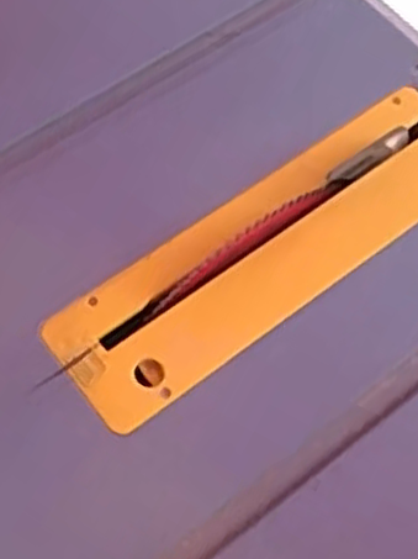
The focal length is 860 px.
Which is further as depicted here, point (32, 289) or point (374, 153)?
point (374, 153)

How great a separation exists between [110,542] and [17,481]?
0.07 meters

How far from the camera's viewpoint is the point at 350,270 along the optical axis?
62.8cm

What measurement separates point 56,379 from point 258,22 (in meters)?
0.36

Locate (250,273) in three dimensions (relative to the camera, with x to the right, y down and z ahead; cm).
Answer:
(2.8, -0.4, 60.5)

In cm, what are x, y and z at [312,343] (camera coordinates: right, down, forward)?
(7.0, 4.4, 60.1)

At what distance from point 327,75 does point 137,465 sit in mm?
345

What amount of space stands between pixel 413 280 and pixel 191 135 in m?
0.20

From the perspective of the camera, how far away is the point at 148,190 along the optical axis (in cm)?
63.8

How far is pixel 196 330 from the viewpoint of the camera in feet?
1.94

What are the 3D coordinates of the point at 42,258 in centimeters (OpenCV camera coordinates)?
(-11.9, -1.5, 60.4)

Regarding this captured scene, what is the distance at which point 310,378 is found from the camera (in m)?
0.59

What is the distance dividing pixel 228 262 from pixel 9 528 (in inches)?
8.98

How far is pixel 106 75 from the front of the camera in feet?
2.49

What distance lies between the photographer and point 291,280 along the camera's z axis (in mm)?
611

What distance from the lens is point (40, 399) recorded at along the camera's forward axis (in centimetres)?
55.5

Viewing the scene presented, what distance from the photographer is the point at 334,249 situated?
0.63 m

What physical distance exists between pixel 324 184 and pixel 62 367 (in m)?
0.23

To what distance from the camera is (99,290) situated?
58.8cm

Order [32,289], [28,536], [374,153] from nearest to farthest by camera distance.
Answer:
[28,536]
[32,289]
[374,153]

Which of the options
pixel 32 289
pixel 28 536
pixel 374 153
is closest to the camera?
pixel 28 536

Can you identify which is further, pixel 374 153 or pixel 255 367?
pixel 374 153
